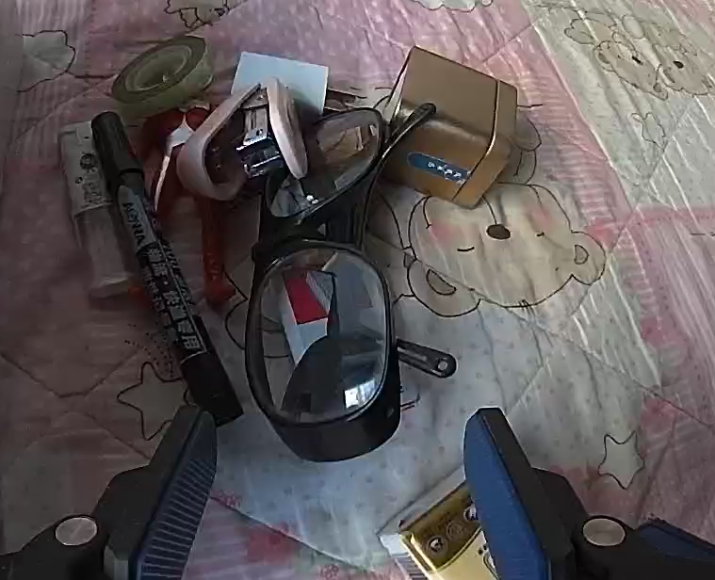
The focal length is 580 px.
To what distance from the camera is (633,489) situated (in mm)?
220

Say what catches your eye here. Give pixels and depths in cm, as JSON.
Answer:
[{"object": "pink case", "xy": [244, 144], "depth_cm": 22.3}, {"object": "tape roll", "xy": [158, 71], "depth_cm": 23.7}, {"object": "gold cube", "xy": [450, 139], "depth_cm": 22.6}, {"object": "black marker", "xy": [158, 260], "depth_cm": 19.9}]

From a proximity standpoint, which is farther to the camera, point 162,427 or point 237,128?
point 237,128

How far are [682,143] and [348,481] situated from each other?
31.1 cm

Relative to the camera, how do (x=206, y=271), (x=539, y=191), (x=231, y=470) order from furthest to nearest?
(x=539, y=191)
(x=206, y=271)
(x=231, y=470)

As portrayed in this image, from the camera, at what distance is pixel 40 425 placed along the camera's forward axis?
17.7 centimetres

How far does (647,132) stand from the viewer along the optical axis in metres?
0.331

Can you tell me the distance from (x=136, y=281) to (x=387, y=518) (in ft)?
0.417

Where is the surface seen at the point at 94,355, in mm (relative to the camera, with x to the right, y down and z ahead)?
(-94, 24, 193)

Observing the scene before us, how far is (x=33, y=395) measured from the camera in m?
0.180

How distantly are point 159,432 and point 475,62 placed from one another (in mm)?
261

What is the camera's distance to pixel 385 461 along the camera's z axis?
203mm

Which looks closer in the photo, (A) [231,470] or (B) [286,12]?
(A) [231,470]

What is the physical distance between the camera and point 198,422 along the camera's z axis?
113 millimetres

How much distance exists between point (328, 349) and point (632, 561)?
130 mm

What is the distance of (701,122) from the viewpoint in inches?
14.12

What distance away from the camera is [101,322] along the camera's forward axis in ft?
0.652

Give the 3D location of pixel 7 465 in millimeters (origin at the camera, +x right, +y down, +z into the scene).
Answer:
(-120, 62, 166)
